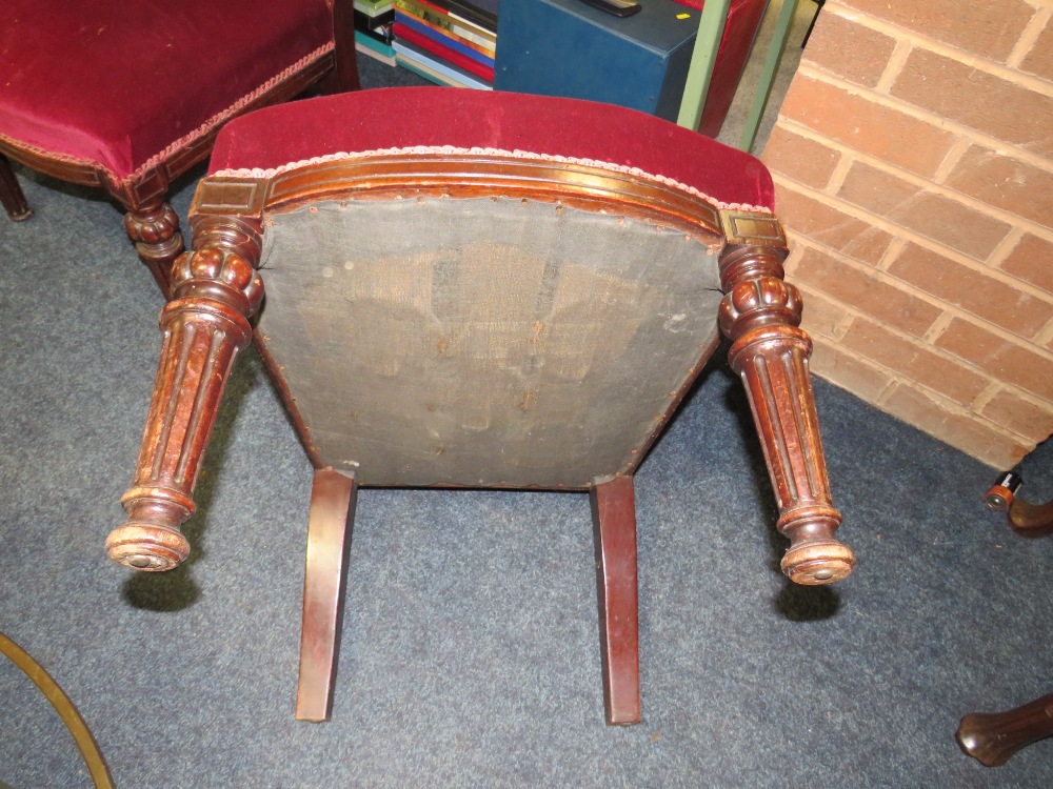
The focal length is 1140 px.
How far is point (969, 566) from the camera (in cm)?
150.1
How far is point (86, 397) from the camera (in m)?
1.557
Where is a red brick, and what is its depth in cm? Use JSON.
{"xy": [867, 126], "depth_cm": 132.4}
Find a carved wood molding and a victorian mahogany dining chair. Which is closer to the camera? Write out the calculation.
Carved wood molding: at (460, 183), depth ≈ 82.9 cm
Victorian mahogany dining chair: at (481, 324), depth ≈ 94.9 cm
Depths: 82.9 < 94.9
Closer to the camera: carved wood molding
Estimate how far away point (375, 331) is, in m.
0.958
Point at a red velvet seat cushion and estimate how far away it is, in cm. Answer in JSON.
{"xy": [488, 129], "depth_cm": 86.5}
